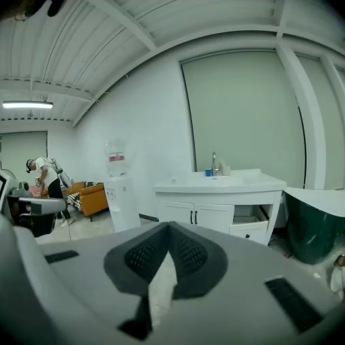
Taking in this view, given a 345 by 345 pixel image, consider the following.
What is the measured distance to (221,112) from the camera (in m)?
1.059

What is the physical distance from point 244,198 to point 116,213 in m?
1.378

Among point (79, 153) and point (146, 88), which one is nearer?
point (146, 88)

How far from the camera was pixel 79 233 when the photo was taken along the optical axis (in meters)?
1.170

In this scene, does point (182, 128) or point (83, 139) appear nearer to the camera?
point (182, 128)

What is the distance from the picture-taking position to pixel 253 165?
3.356 ft

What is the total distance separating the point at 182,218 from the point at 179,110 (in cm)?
120.0

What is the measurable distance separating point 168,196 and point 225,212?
0.473 meters

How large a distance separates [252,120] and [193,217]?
48.38 inches

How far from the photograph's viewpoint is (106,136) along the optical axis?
5.612 feet

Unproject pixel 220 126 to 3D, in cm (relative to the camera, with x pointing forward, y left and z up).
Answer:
(109.3, -57.5, 54.2)

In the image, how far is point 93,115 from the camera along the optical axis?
183.3 cm

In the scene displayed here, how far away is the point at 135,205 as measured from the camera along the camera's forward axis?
131.7cm

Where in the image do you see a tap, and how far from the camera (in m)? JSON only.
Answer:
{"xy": [213, 164], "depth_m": 1.021}

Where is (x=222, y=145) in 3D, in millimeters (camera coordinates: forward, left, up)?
(1124, -585, 319)

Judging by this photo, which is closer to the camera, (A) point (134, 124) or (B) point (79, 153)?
(A) point (134, 124)

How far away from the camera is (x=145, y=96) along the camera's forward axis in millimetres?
1271

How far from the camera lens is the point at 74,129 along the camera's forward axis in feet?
7.478
